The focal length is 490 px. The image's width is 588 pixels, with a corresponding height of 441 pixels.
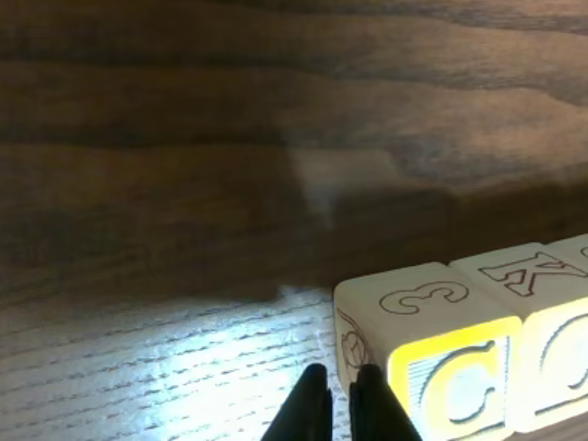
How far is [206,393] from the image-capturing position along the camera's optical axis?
11.3 centimetres

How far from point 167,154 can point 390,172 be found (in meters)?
0.048

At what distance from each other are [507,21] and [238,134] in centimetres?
6.6

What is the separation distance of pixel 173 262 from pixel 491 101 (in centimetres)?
8.0

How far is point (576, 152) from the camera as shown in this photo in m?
0.122

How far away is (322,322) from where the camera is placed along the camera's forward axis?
0.380ft

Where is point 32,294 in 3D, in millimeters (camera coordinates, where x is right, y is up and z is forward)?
(-50, -14, 98)

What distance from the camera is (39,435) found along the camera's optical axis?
0.106 meters

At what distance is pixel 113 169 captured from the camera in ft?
0.312

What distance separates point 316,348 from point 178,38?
74mm

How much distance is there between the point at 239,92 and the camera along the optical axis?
0.097 metres

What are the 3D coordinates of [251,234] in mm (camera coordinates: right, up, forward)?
(-9, -3, 106)

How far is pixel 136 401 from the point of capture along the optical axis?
0.359ft

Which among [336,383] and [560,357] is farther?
[336,383]

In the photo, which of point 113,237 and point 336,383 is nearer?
point 113,237

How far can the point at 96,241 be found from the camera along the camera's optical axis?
0.098 meters

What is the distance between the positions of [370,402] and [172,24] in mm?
74

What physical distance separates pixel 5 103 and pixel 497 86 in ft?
0.329

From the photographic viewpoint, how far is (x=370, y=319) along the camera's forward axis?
3.79 inches

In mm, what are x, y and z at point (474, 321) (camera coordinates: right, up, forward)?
(35, -19, 91)
